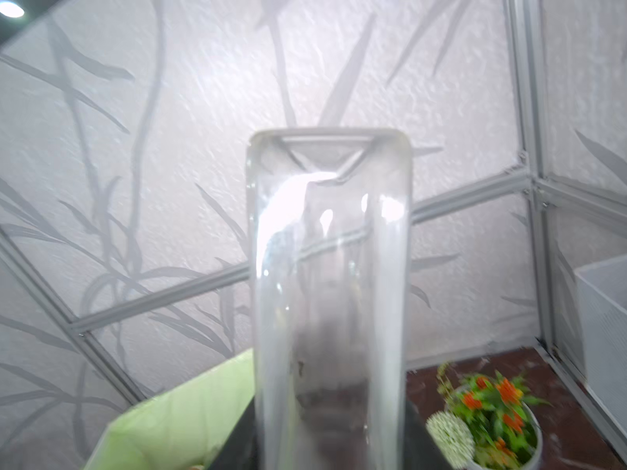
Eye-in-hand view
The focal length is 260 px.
Which object, the surface at (136, 232) or the surface at (168, 357), has more distance to the camera?
=> That's the surface at (168, 357).
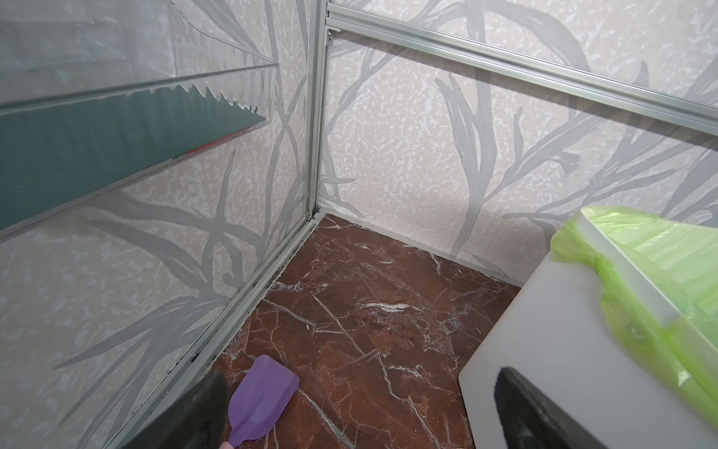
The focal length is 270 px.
Which object, the surface at (233, 79) or the surface at (449, 37), has more distance to the camera?
=> That's the surface at (449, 37).
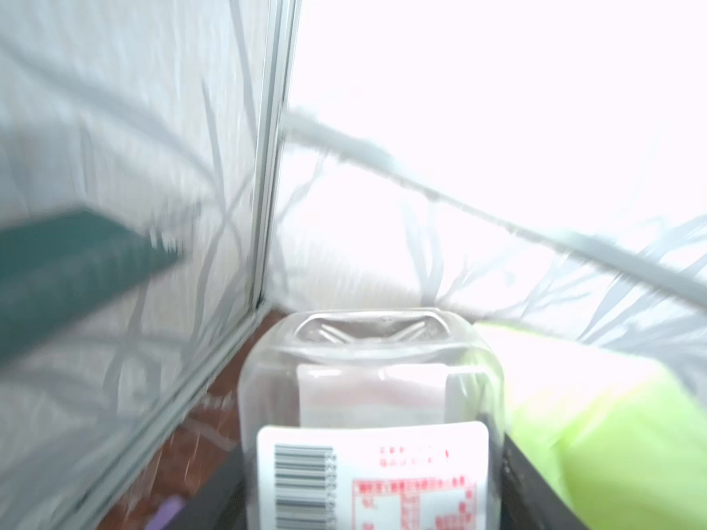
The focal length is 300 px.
Which object, the surface at (504, 298) or the surface at (641, 92), has more distance to the camera?
=> That's the surface at (504, 298).
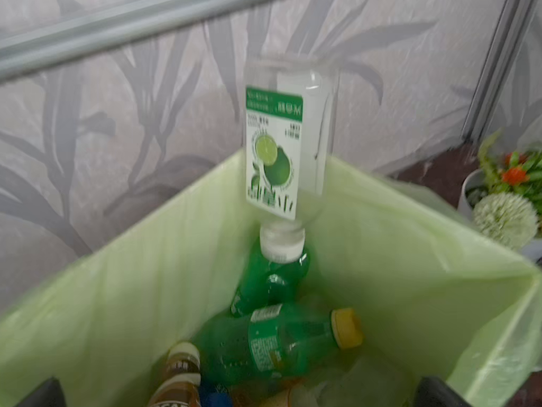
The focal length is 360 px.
Which object, the surface at (361, 6) or the surface at (52, 79), has more distance to the camera?
=> That's the surface at (361, 6).
